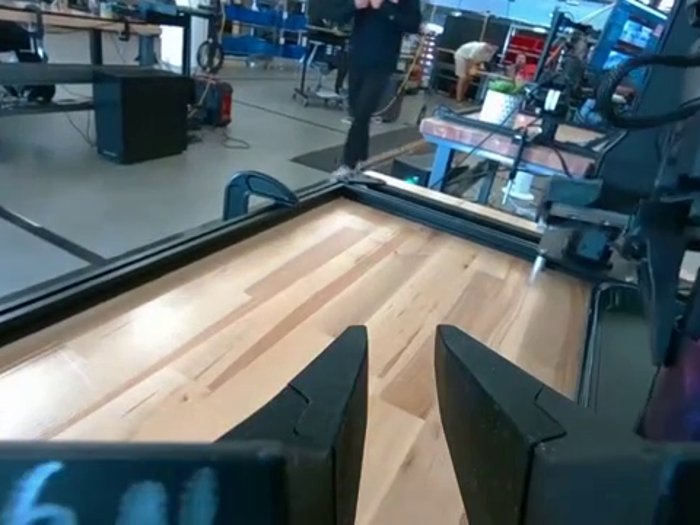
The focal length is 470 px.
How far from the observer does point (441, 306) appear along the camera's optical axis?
0.50 metres

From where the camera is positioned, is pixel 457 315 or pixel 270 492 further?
pixel 457 315

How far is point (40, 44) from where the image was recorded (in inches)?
116.76

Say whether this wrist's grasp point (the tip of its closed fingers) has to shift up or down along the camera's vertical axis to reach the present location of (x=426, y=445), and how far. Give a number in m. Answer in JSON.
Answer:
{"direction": "down", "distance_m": 0.105}

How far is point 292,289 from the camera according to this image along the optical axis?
18.78 inches

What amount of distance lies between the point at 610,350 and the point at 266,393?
346 mm

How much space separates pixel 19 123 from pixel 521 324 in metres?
4.18

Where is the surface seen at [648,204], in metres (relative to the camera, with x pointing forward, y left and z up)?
(0.272, -0.176, 0.034)

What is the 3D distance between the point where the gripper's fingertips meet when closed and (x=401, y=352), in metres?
0.31

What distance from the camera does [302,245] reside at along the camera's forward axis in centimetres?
57.4

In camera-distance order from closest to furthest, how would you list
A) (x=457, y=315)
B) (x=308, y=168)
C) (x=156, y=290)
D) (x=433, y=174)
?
(x=156, y=290)
(x=457, y=315)
(x=433, y=174)
(x=308, y=168)

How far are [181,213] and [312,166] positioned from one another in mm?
1468

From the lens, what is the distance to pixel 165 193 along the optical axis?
2.89 m

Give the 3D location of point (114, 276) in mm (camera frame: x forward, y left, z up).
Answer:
(415, 205, -12)

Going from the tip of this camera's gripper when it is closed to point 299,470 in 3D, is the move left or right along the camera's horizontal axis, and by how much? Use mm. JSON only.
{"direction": "left", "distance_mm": 17}

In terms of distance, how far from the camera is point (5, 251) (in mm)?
1990

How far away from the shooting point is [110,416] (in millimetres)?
301

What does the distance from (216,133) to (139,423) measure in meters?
4.33

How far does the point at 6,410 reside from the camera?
29.2 centimetres

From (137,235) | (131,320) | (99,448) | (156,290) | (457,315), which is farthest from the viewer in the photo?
(137,235)

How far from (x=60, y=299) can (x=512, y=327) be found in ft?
1.35

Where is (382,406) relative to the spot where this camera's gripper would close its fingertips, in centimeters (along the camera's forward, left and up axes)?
(23.8, -1.1, -8.6)

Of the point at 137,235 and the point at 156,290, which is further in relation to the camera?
the point at 137,235

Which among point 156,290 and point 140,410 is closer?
point 140,410

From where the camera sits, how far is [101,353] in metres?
0.35

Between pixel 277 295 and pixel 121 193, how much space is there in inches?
104.65

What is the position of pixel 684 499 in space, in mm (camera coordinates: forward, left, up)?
(36, -26, -19)
